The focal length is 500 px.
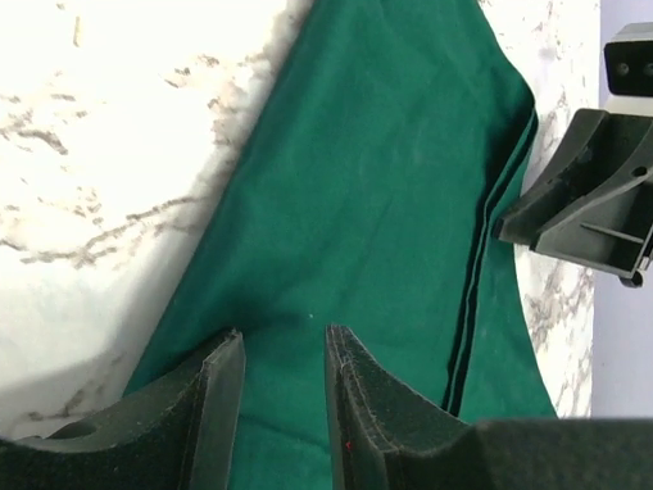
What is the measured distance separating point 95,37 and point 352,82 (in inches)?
3.85

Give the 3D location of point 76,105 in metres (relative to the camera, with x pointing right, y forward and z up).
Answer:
(-0.057, 0.113, 0.031)

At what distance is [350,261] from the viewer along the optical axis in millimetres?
197

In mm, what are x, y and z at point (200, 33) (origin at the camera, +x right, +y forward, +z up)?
(-35, 140, 58)

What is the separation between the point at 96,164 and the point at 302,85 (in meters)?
0.075

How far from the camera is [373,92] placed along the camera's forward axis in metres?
0.203

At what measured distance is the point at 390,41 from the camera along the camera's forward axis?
21.1 centimetres

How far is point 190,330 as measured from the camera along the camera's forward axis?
0.440 ft

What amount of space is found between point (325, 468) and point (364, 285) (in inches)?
2.89

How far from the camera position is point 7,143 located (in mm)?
101

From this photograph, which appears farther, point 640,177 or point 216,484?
point 640,177

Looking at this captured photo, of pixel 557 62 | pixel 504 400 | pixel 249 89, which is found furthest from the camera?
pixel 557 62

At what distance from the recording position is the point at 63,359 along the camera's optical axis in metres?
0.111

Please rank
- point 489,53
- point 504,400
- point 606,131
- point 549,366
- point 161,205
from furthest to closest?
point 549,366 > point 606,131 > point 504,400 > point 489,53 > point 161,205

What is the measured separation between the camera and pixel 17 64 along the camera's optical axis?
10.2 cm

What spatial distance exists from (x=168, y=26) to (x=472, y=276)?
217mm

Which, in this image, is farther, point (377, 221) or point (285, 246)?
point (377, 221)

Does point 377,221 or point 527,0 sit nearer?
point 377,221

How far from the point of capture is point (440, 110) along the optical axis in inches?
9.94

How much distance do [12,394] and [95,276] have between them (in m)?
0.031

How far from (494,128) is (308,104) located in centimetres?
18.1

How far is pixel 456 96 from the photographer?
26.6 centimetres

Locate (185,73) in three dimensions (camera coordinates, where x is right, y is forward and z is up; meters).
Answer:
(-0.038, 0.136, 0.046)
